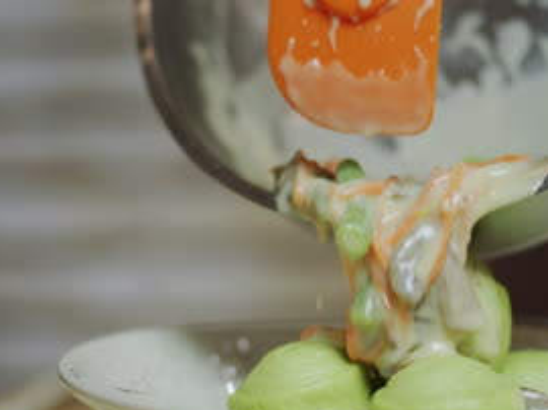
From the viewpoint of this photo, the green dumpling at pixel (447, 392) is 21 inches away.
